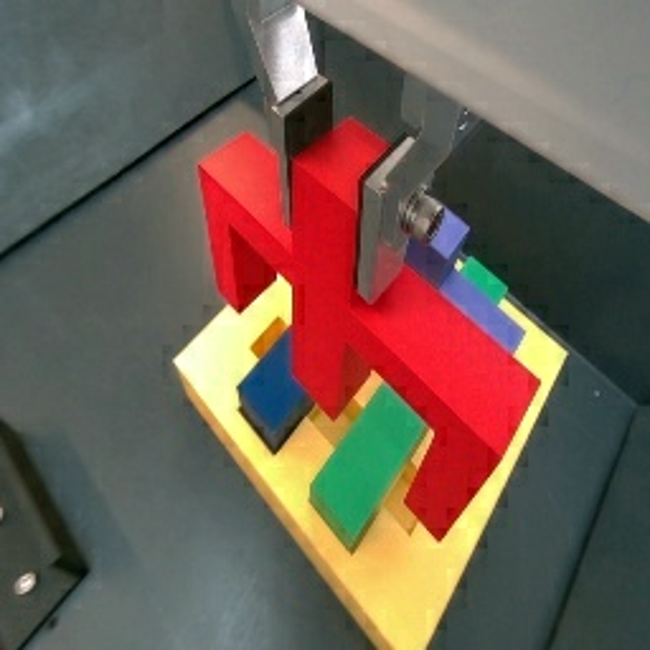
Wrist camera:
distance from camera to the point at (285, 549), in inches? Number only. 12.1
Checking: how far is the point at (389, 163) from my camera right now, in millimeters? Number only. 113
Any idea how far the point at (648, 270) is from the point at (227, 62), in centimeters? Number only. 49.6
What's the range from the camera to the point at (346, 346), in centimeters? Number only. 16.6
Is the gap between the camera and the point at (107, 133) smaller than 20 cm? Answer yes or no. No.
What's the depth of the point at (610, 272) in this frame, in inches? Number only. 13.5
